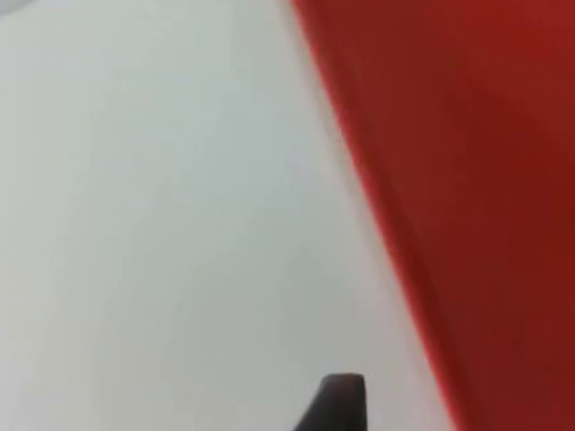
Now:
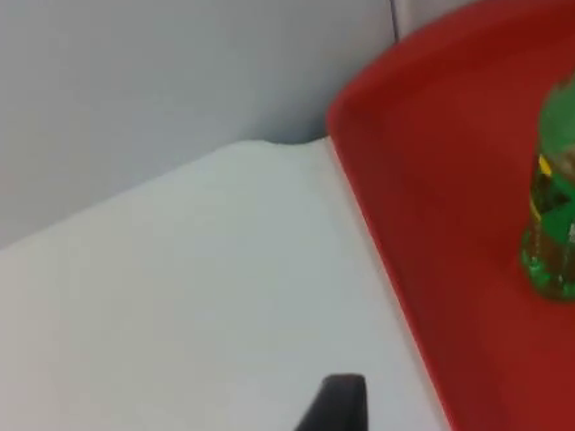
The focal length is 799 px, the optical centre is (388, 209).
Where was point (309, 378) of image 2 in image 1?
out of view
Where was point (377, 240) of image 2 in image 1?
[372, 185]
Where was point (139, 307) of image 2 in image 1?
out of view
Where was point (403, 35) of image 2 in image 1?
out of view
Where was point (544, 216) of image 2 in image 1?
out of view
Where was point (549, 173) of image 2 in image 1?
out of view
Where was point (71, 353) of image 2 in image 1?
out of view
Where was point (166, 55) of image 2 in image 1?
out of view
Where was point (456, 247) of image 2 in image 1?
[543, 202]
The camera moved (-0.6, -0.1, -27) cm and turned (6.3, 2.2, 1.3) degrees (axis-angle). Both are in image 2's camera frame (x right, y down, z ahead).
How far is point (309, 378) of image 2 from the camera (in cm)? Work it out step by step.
Match in image 1: out of view, so can't triangulate
Depth by eye: about 48.5 cm
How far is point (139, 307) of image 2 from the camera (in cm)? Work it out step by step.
Match in image 1: out of view, so can't triangulate
Depth by eye: about 51.5 cm
